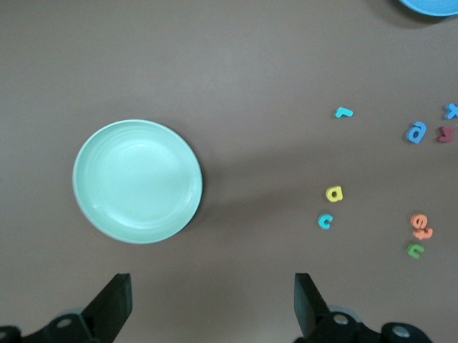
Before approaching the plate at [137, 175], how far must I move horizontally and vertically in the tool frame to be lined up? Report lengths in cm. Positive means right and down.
-14.1, -3.6
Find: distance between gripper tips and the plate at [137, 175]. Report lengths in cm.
32.1
